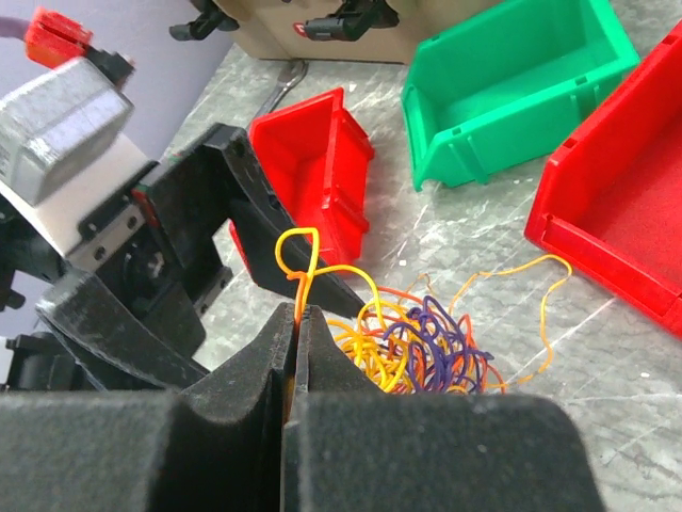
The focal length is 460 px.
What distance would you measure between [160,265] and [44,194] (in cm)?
6.5

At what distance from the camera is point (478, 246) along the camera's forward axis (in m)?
0.40

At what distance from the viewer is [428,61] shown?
428mm

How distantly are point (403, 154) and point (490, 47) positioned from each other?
12.7cm

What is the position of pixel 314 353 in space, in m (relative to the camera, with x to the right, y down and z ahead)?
(-0.006, 0.021, 0.099)

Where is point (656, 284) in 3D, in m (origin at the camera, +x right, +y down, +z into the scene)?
(0.189, 0.017, 0.285)

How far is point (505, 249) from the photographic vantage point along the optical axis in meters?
0.39

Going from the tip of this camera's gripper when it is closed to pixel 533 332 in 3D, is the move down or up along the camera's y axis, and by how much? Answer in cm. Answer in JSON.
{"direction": "down", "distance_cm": 3.9}

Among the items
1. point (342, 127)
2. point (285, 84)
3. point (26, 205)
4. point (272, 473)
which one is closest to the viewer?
point (272, 473)

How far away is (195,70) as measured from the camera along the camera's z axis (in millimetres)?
792

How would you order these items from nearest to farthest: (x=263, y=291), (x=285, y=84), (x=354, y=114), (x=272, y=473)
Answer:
(x=272, y=473) → (x=263, y=291) → (x=354, y=114) → (x=285, y=84)

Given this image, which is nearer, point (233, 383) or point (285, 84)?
point (233, 383)

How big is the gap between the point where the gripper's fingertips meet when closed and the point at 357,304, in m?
0.11

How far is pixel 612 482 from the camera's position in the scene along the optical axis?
0.967ft

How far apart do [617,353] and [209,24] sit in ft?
1.78

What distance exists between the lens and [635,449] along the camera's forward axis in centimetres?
29.5

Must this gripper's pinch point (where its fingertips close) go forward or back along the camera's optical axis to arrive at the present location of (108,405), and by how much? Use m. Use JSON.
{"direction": "back", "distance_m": 0.117}

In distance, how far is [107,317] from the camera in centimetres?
17.1

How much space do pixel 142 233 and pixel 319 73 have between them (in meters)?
0.48

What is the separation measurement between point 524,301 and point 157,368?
0.930ft

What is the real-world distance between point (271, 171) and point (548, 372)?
1.127 ft

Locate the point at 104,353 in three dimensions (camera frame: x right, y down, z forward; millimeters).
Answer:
(-89, 37, 170)

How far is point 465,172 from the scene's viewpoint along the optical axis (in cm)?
41.1

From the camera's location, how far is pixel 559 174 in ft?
1.04

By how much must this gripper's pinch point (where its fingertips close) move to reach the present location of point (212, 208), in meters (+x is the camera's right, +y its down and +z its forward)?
(-0.053, -0.042, 0.086)

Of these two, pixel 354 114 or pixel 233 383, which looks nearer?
pixel 233 383

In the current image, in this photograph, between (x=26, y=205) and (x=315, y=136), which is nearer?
(x=26, y=205)
